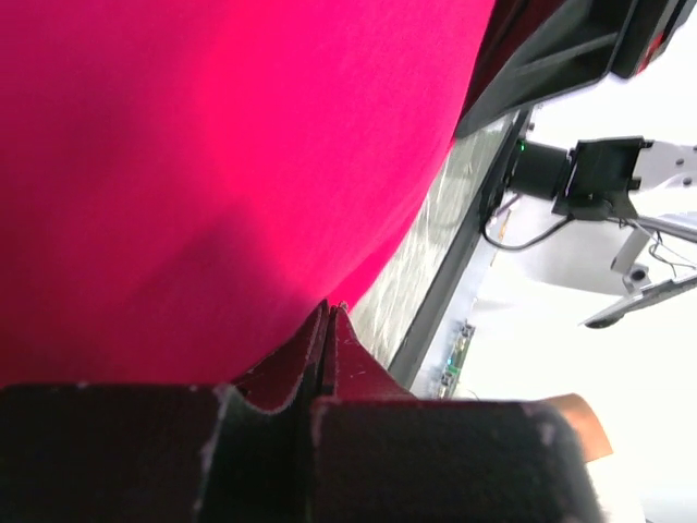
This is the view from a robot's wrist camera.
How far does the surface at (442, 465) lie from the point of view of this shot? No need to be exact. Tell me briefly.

Roughly 3 centimeters.

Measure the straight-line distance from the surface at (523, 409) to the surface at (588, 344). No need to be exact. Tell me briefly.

The distance is about 121 centimeters.

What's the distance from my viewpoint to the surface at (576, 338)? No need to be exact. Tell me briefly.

It's about 109 centimeters away.

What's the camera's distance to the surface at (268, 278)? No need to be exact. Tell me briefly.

About 12 centimeters.

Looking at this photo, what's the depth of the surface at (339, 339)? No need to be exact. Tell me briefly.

Depth: 11 centimeters.

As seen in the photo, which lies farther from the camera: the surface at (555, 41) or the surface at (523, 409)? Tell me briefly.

It's the surface at (555, 41).

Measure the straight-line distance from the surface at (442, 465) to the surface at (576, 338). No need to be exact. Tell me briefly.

Straight line: 122 centimeters.

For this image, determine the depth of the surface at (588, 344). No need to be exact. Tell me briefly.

Roughly 107 centimeters.

